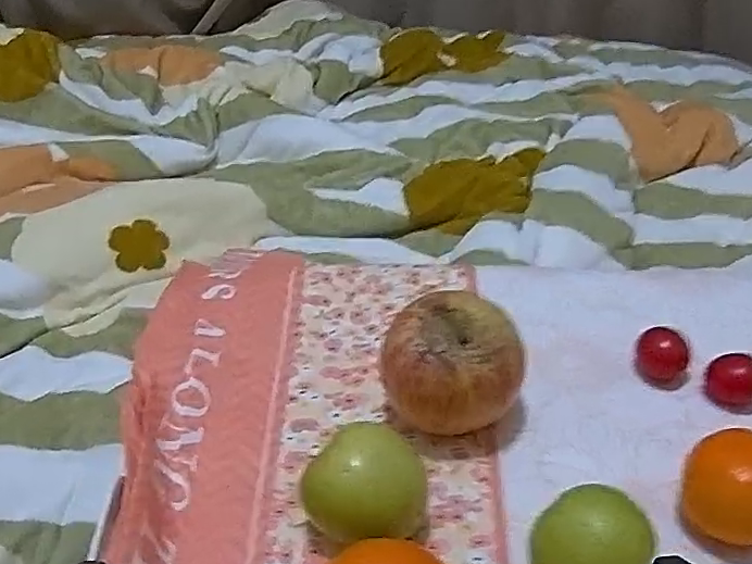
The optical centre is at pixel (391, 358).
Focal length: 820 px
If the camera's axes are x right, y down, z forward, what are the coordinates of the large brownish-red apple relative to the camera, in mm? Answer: (32, -16, 377)
